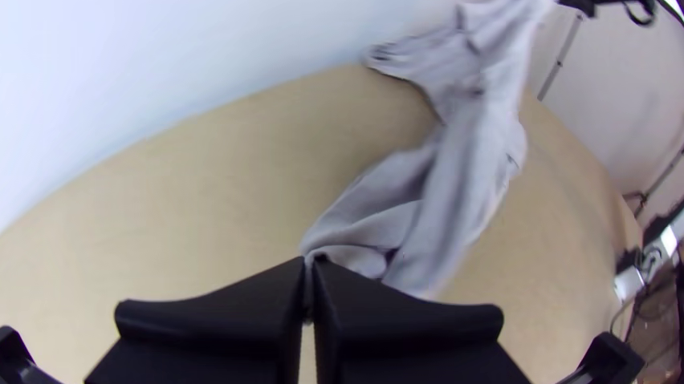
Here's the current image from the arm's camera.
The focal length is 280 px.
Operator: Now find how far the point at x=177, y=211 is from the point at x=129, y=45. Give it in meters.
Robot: Approximately 0.230 m.
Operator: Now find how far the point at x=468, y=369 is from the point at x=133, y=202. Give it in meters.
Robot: Approximately 0.372 m.
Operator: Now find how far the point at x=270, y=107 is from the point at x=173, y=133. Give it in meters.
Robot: Approximately 0.157 m.
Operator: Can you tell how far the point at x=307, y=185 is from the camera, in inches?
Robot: 12.9 in from the camera.
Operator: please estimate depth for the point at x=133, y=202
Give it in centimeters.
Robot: It's about 27.8 cm away.
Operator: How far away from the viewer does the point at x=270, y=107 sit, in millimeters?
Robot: I'd say 405 mm.
